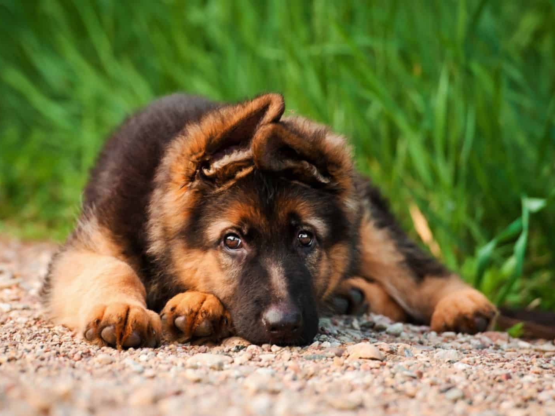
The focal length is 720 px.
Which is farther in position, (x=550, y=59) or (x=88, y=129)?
(x=88, y=129)

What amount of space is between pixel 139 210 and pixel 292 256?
95 centimetres

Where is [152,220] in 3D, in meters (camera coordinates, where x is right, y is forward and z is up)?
(-0.65, 3.71, -0.07)

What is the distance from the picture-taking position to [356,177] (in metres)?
4.16

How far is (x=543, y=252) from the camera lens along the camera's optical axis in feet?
17.2

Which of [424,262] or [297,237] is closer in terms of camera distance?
[297,237]

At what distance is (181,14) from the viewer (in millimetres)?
7512

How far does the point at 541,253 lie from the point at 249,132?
2857 millimetres

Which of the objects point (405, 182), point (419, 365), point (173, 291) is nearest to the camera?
point (419, 365)

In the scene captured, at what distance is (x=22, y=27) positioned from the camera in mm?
8953

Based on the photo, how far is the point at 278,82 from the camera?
21.4 ft

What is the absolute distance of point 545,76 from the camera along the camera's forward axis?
233 inches

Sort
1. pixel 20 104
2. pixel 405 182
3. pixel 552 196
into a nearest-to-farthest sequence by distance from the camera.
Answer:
1. pixel 552 196
2. pixel 405 182
3. pixel 20 104

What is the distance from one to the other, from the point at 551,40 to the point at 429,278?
8.78ft

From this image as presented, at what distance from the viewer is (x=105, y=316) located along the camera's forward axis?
3170mm

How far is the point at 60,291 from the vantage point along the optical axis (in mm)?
3796

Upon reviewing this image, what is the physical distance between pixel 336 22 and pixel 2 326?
317 cm

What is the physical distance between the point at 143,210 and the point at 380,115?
2606 mm

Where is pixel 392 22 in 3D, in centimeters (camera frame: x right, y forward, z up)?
(90, 562, 145)

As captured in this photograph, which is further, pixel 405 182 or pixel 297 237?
pixel 405 182

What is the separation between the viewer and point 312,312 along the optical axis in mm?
3284

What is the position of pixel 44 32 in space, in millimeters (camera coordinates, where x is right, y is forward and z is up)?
(-2861, 8815, 2163)

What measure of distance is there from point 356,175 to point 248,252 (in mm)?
1048
